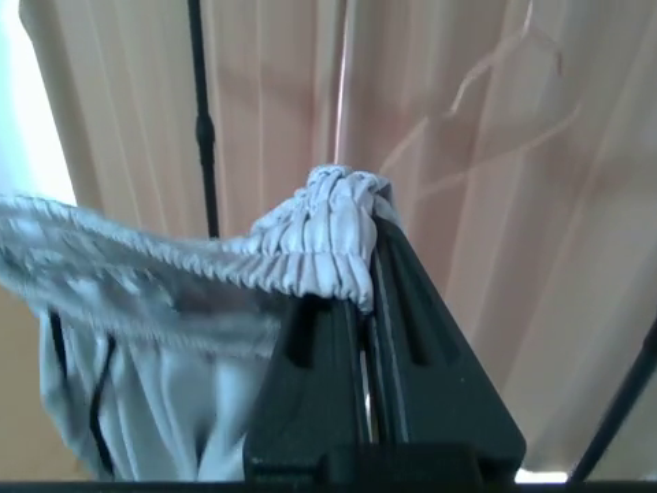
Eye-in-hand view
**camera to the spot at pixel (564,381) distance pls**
About 95.9 cm.

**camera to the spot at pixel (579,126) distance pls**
About 69.6 cm.

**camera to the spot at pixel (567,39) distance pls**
About 64.4 cm.

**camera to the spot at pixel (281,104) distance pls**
About 93.0 cm.

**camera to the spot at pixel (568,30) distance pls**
About 63.8 cm.

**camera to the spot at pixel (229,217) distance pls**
About 121.3 cm.

